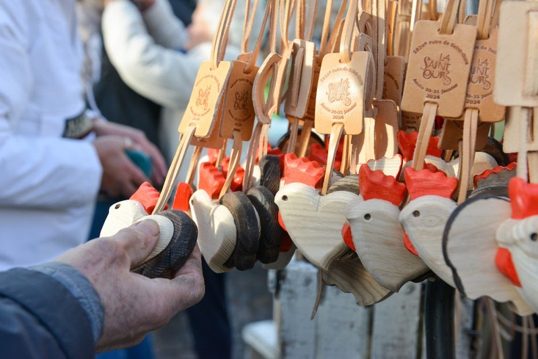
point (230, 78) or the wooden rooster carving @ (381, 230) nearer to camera the wooden rooster carving @ (381, 230)
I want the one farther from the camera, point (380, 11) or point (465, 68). point (380, 11)
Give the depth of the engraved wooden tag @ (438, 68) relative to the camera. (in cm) 58.4 cm
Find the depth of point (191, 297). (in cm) 60.4 cm
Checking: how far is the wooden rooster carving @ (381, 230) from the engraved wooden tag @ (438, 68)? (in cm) 10.9 cm
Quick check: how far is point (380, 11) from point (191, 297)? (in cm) 24.6 cm
